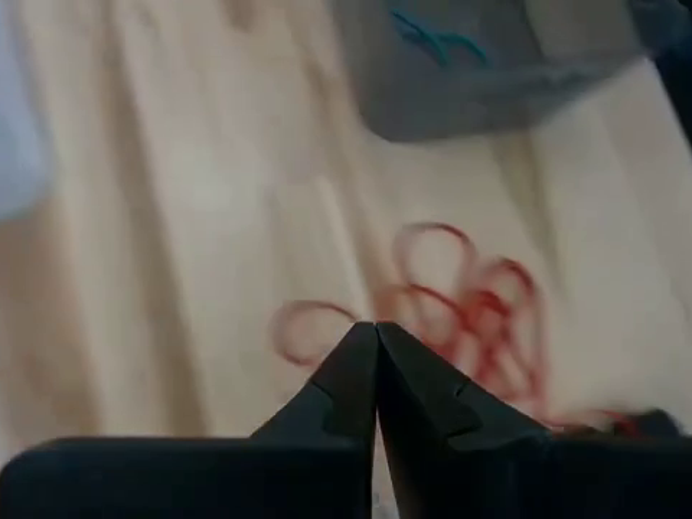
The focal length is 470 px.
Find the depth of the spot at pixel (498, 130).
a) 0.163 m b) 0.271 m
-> b) 0.271 m
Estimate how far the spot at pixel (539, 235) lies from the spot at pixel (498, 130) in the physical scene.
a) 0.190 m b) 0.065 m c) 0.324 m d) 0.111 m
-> b) 0.065 m
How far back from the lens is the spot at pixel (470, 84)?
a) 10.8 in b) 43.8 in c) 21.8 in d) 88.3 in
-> a) 10.8 in
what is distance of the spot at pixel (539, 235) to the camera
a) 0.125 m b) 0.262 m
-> b) 0.262 m
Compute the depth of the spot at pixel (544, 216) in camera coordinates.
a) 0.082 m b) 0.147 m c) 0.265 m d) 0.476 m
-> c) 0.265 m
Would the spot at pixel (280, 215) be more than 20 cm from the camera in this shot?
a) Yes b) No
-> a) Yes
